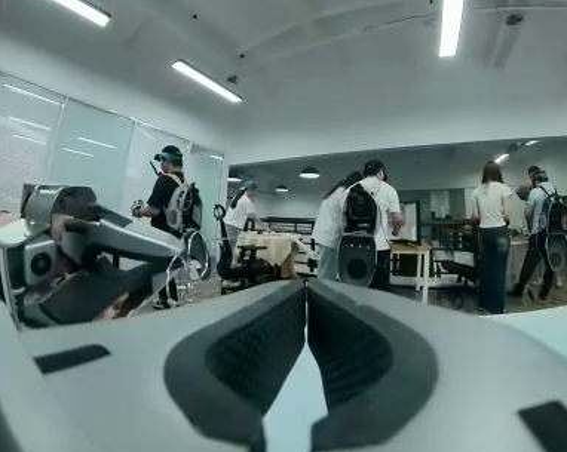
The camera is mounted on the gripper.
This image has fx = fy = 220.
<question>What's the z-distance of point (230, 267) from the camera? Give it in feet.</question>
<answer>9.0 ft</answer>
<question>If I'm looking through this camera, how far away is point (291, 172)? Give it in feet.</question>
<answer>19.8 ft</answer>
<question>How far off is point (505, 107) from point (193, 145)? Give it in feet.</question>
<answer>18.3 ft</answer>
